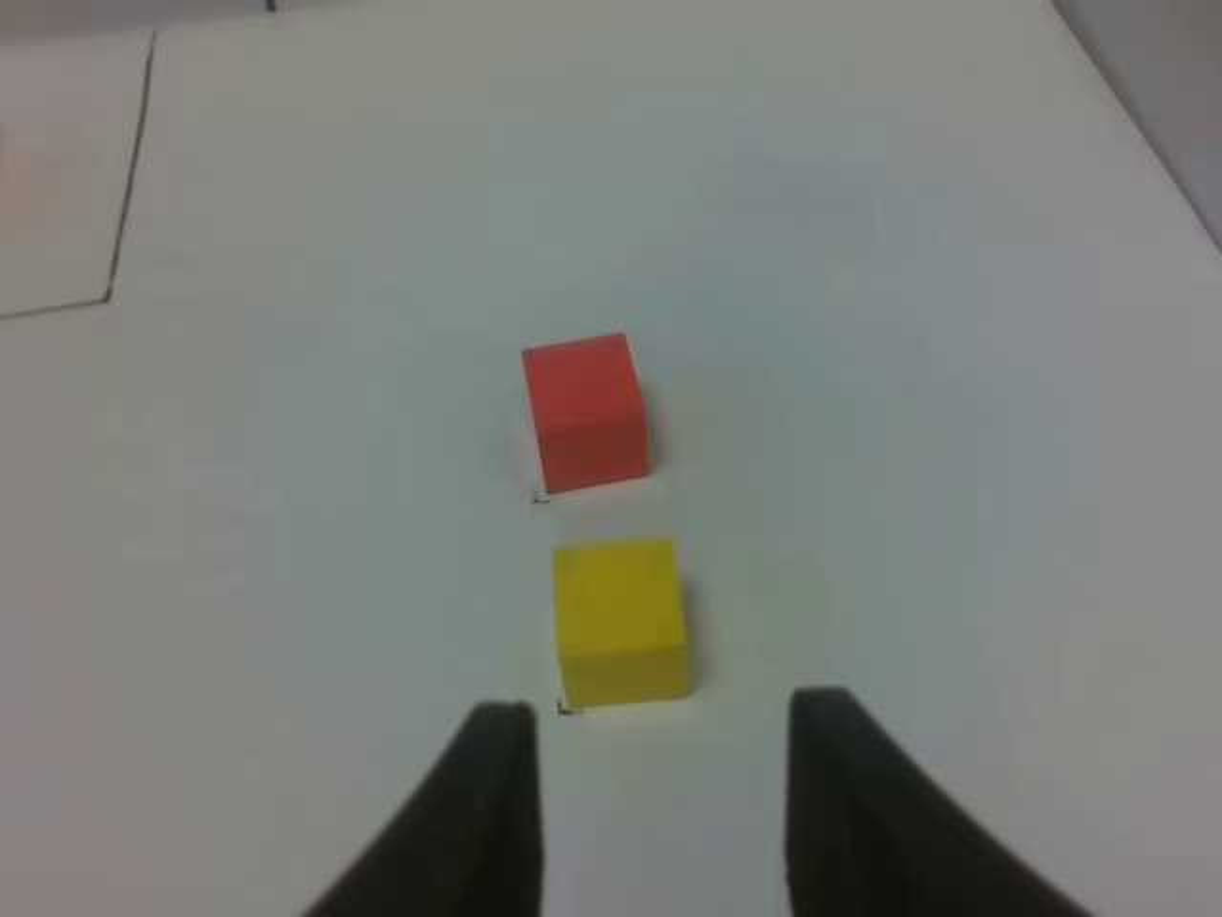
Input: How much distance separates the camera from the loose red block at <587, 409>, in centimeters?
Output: 41.3 cm.
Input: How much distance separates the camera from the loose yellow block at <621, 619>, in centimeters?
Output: 35.9 cm.
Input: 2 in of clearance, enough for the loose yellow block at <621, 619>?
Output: Yes.
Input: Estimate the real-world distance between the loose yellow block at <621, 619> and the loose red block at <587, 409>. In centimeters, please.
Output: 8.8 cm.
